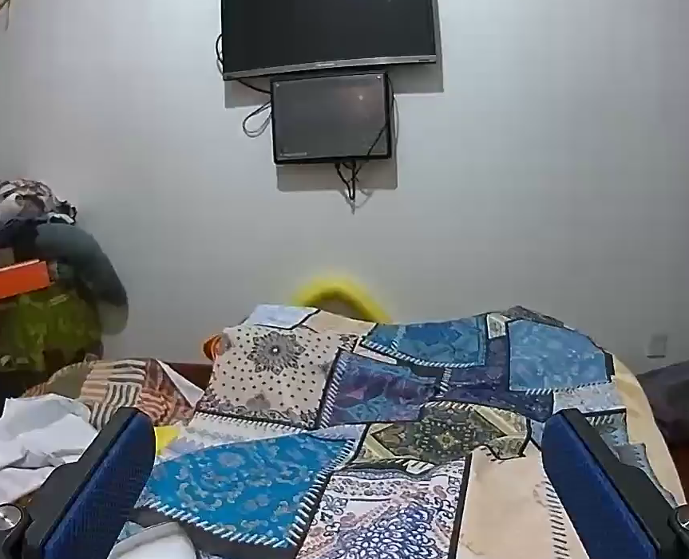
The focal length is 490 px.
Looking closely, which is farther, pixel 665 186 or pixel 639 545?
pixel 665 186

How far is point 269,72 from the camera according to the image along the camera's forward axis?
153.9 cm

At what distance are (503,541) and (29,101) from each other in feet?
7.575

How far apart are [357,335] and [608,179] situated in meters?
1.128

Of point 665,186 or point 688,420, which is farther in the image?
point 665,186

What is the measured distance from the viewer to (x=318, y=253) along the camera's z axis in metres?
1.732

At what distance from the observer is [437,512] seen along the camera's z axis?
0.428 metres

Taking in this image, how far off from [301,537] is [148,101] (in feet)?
5.606

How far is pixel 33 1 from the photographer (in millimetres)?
1661

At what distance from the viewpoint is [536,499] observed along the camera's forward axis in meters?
0.458

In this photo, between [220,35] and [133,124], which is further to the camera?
[133,124]

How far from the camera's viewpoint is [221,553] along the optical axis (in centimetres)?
43.2

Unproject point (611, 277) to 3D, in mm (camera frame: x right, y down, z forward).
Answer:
(955, -9, 1586)

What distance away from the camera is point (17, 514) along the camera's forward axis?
0.069 m

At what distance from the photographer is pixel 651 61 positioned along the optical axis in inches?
54.36

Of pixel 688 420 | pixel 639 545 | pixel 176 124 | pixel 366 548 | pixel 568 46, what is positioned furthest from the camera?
pixel 176 124

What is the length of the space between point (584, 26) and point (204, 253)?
1608mm

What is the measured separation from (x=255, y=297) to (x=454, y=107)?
38.60 inches

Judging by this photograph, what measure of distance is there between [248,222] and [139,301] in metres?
0.588

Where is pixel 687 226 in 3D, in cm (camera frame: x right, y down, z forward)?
(125.8, -19.8, 149.0)

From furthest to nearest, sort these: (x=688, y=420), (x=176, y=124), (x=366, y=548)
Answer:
1. (x=176, y=124)
2. (x=688, y=420)
3. (x=366, y=548)

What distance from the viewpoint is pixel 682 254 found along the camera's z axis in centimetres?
151.7

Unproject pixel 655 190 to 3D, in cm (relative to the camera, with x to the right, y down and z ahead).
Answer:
(110.8, -31.9, 148.5)
